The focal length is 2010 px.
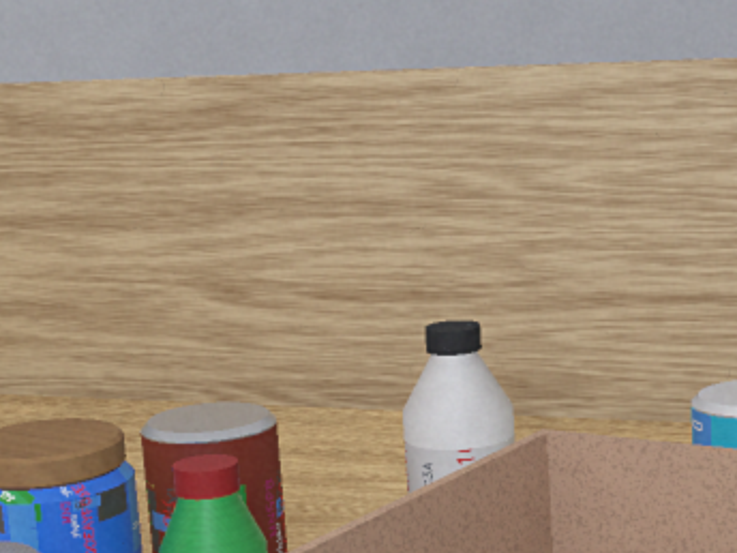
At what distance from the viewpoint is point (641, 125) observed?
1.406 meters

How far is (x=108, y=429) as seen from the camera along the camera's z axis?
3.089 ft

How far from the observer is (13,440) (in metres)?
0.934

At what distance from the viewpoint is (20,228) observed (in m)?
1.638
